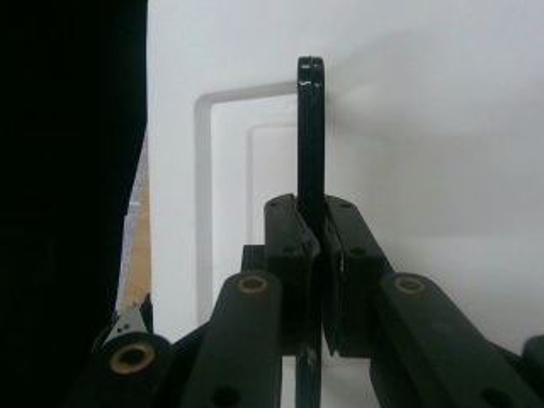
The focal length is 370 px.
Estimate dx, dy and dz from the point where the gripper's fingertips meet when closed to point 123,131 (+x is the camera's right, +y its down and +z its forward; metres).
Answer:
(-0.518, -0.253, 1.151)

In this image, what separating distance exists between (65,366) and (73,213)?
490mm

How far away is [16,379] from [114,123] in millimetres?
824

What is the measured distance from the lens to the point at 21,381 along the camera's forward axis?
107.4cm

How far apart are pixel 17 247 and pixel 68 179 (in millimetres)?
246

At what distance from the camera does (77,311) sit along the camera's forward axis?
1.226m

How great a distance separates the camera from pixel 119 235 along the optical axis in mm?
1346

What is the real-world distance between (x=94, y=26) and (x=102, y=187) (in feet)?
1.660

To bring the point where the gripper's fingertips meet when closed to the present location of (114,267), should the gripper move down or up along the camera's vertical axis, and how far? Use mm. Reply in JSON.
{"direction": "down", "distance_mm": 224}

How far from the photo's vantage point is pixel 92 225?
1.255 m

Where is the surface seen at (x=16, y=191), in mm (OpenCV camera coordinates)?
(-737, -37, 1062)

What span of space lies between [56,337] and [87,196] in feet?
1.500

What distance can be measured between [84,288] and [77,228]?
20.5 cm

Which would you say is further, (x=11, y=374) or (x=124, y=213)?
(x=124, y=213)

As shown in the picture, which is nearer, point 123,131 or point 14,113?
point 14,113

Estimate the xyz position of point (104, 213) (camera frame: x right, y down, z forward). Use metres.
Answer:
(-0.582, 0.032, 1.287)

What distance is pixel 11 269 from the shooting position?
3.501 feet

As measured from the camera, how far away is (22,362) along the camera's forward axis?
108.1 centimetres

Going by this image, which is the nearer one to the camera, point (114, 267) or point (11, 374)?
point (11, 374)

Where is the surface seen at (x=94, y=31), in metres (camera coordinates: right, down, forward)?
(-0.535, -0.521, 1.110)

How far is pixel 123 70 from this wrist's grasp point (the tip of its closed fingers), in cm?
127.5

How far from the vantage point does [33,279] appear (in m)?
1.114

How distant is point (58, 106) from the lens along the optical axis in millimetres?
1098

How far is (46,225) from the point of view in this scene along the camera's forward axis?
1.137 m
